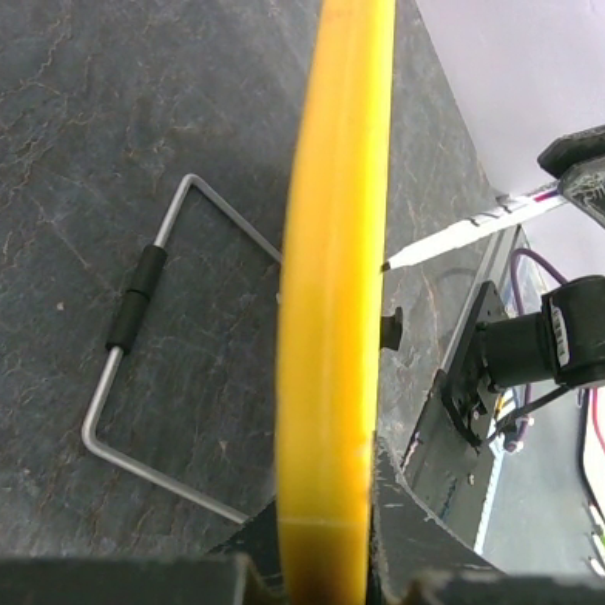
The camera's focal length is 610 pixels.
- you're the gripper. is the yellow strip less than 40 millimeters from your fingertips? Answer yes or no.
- no
